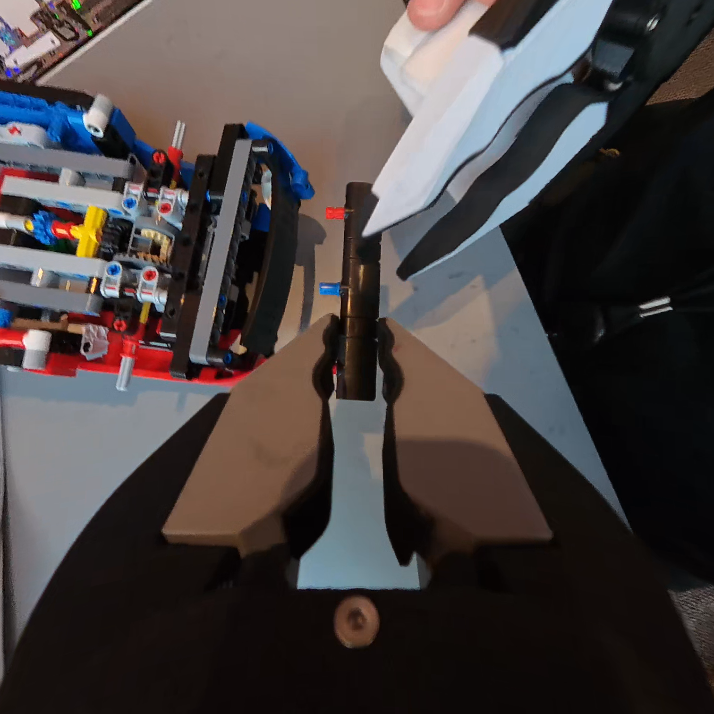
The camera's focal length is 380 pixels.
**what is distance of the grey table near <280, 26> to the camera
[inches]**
10.3 inches

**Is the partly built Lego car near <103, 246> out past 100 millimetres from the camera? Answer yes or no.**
yes

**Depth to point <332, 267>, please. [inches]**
9.3 inches

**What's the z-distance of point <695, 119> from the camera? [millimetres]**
206 millimetres

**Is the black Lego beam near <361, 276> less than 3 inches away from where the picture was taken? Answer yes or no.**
no

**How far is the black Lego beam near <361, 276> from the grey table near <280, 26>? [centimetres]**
23.2 centimetres

